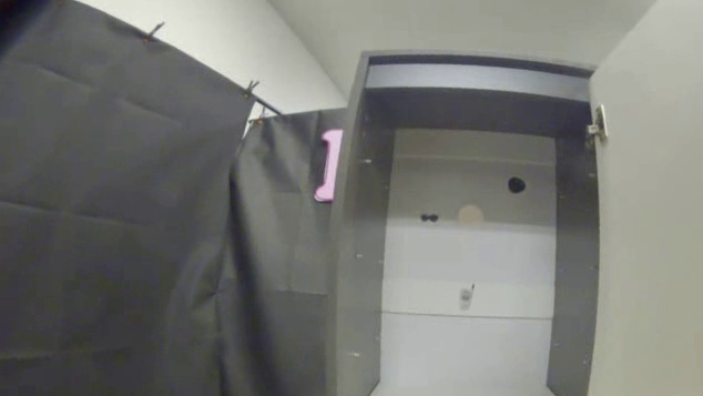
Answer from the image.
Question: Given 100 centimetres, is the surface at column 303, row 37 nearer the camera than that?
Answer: No

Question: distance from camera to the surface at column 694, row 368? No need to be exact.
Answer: The camera is 16 centimetres from the surface at column 694, row 368.

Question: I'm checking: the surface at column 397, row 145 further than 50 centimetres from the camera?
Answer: Yes

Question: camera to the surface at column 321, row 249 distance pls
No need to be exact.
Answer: Depth: 126 centimetres.

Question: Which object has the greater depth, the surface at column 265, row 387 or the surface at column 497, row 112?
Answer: The surface at column 265, row 387 is deeper.

